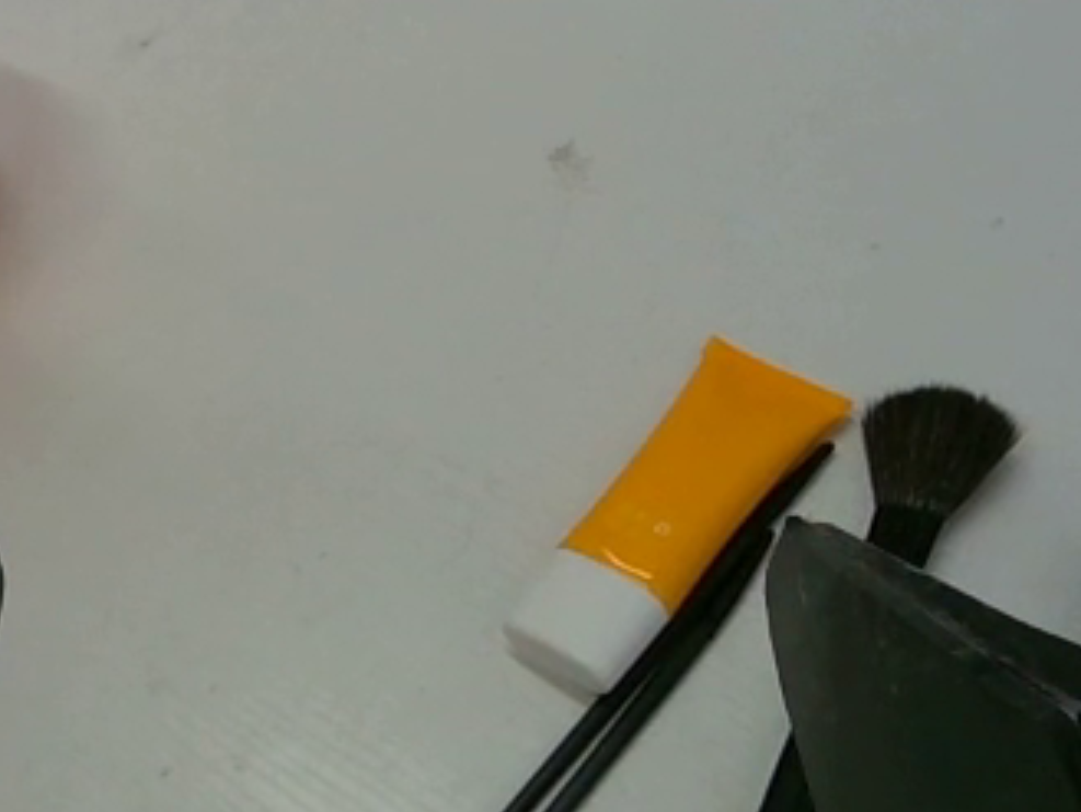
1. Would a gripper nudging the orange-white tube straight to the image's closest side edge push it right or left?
Right.
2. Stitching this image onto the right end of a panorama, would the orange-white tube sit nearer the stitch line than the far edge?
No.
